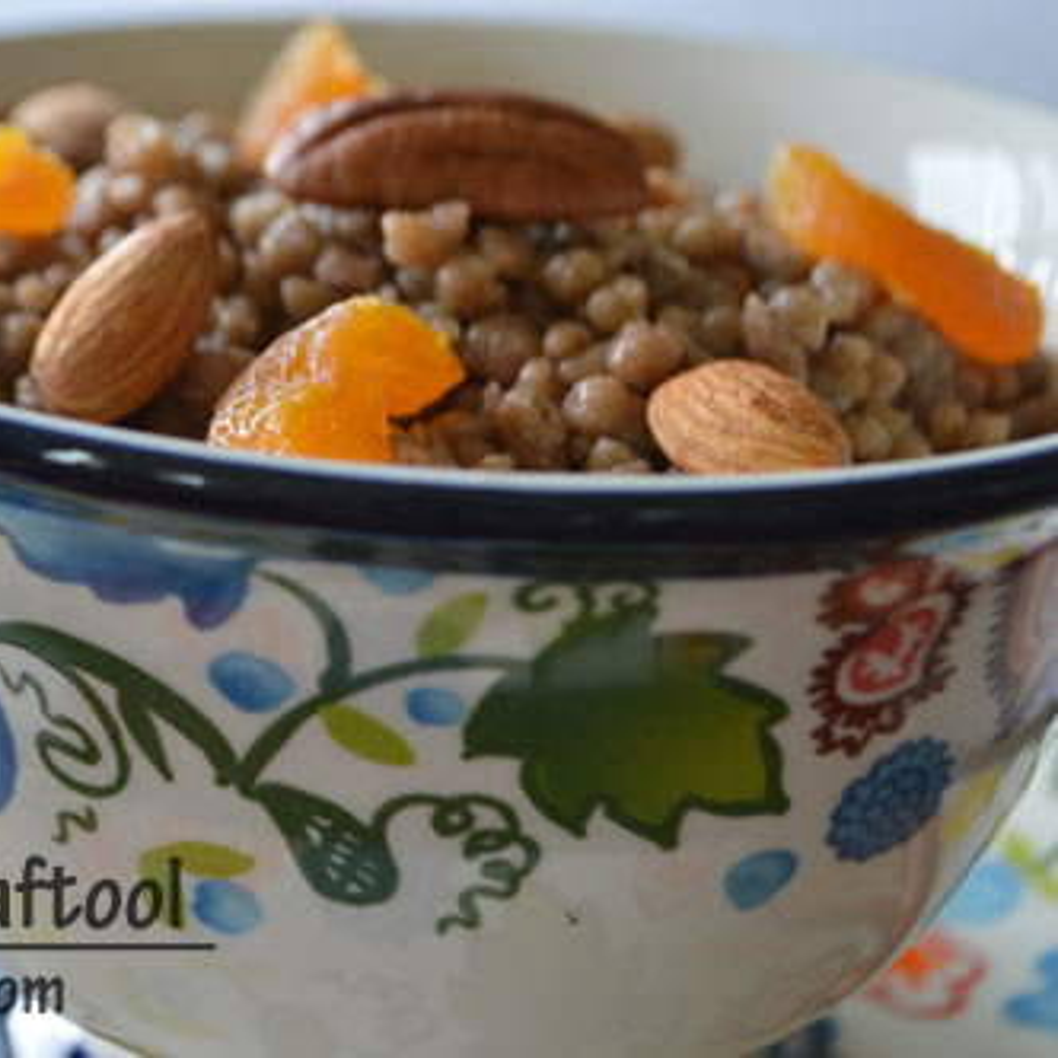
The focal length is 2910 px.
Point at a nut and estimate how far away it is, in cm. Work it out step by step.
Position in the image: (460, 157)
Edge pixels: (275, 144), (642, 167)
Size in pixels = √((642 − 275)² + (167 − 144)²) = 368 px
Real size ≈ 3.6 cm
Depth = focal length × real size / size in pixels = 2910 × 3.6 / 368 = 28.5 cm
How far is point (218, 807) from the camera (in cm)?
23.7
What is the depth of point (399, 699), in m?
0.227
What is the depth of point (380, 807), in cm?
23.3
